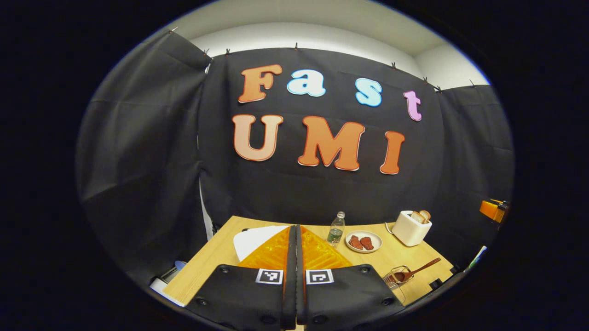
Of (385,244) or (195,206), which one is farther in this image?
(195,206)

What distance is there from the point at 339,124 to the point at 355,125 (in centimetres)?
9.6

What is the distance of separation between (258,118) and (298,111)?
0.793ft

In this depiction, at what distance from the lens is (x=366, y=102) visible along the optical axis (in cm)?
73.3

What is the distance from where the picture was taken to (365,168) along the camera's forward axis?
31.33 inches

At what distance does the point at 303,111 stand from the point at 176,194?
0.932 m

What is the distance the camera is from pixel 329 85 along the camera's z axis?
738 mm

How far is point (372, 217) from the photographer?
838 millimetres

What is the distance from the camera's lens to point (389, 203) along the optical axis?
32.16 inches

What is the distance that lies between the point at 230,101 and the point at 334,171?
2.712 feet

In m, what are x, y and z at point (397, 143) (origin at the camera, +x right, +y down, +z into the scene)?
(0.657, -0.176, 0.754)

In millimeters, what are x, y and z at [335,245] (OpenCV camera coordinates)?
(185, 395, 551)

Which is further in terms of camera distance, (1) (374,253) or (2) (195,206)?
(2) (195,206)

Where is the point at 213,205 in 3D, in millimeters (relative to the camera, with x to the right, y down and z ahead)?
(-598, 319, 947)

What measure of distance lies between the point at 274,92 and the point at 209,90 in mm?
497

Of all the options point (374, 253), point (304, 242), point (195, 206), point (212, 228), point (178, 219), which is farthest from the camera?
point (212, 228)

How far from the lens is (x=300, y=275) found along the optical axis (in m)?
0.063

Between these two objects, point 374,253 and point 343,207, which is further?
point 343,207

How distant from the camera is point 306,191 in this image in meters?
0.849

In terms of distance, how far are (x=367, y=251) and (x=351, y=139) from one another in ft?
2.184

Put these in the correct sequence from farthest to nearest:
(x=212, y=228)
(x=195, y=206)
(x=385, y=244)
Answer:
(x=212, y=228)
(x=195, y=206)
(x=385, y=244)

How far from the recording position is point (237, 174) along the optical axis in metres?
0.909

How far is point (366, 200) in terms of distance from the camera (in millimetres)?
825
